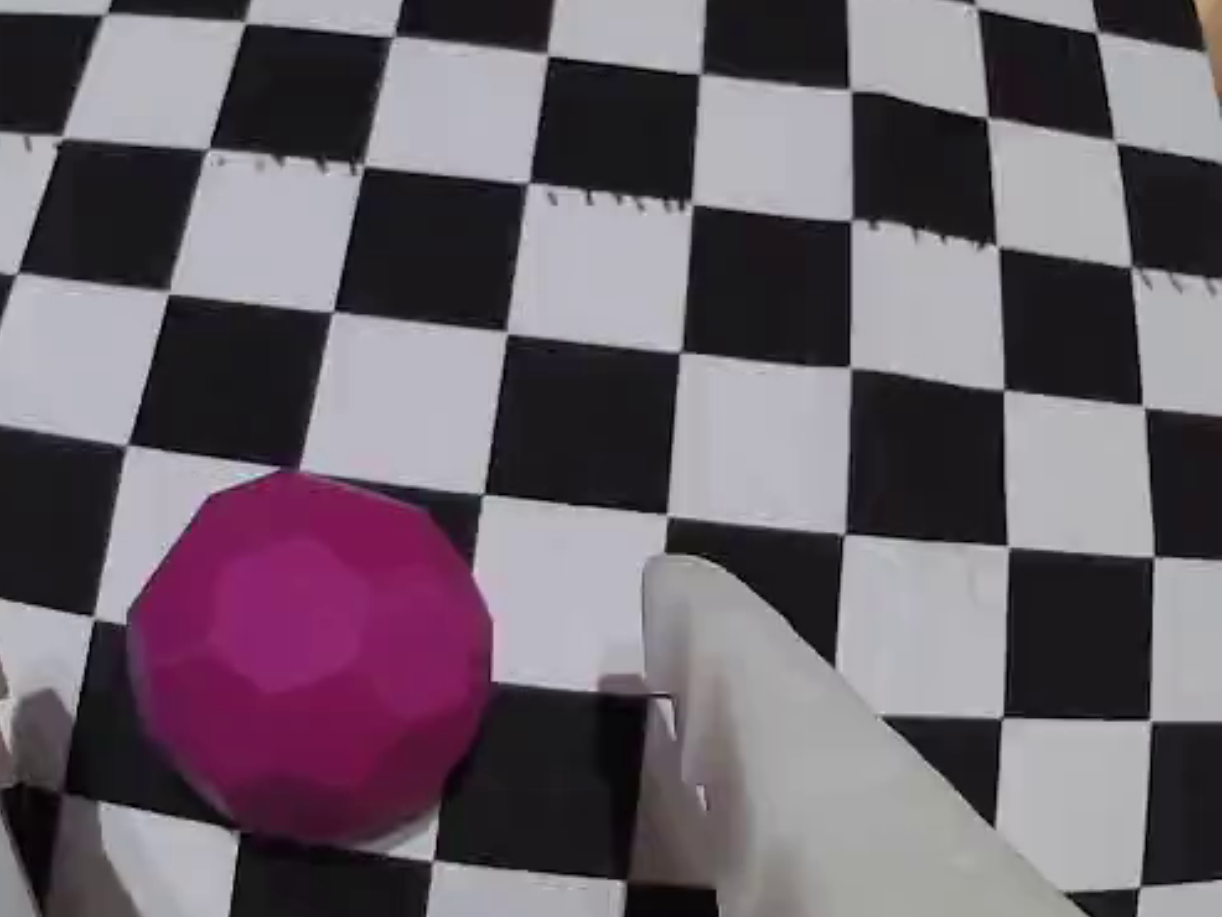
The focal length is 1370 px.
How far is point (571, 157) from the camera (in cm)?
16.5
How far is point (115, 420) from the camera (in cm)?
14.8
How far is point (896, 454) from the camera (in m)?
0.150
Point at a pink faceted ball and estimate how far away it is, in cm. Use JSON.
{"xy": [311, 633], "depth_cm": 10.8}
